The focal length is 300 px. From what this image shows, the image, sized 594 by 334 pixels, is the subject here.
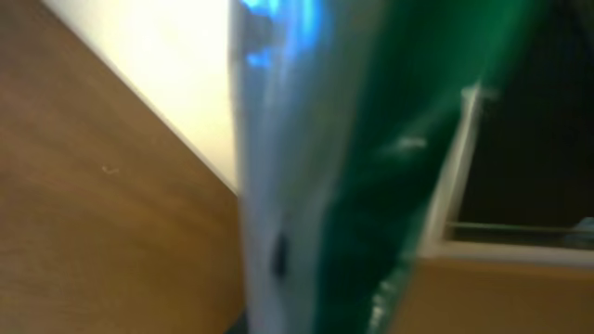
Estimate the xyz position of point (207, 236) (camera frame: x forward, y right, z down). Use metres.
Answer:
(0.497, -0.144, 0.116)

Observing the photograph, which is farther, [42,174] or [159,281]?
[159,281]

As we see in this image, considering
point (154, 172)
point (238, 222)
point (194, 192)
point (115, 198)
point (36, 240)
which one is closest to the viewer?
point (36, 240)

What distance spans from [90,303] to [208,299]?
0.209 meters

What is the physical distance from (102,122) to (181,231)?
187 millimetres

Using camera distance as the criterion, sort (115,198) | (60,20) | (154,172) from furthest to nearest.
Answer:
(154,172), (115,198), (60,20)

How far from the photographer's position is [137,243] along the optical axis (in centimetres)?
36.9

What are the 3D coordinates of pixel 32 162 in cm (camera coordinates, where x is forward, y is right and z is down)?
(26.7, -23.4, -0.3)

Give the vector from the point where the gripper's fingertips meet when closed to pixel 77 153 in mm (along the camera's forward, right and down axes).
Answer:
(209, -220, -47)

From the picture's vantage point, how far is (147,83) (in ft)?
1.188

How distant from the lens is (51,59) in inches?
11.15

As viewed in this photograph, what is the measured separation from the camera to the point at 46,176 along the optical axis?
0.277 metres

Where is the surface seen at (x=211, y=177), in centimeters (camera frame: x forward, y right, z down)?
(50.7, -14.0, 2.0)

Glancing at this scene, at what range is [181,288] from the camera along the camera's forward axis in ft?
1.435

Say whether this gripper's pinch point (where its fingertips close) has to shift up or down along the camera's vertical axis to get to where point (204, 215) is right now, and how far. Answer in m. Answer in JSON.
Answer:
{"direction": "down", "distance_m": 0.046}

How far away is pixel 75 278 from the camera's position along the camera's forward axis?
0.299 metres

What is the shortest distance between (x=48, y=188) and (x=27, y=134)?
0.052m

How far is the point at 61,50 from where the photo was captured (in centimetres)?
29.1

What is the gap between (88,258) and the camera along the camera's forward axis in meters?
0.313

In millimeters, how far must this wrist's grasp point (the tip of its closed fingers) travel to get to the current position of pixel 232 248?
499

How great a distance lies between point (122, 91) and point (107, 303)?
9.53 inches

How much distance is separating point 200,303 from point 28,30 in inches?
16.05

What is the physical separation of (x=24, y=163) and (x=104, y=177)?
7.5 cm

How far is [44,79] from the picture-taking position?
277 millimetres

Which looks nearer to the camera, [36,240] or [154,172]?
[36,240]

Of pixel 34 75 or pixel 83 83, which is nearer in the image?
pixel 34 75

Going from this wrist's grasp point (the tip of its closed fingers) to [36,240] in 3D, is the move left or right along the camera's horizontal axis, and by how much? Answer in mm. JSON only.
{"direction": "left", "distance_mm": 233}
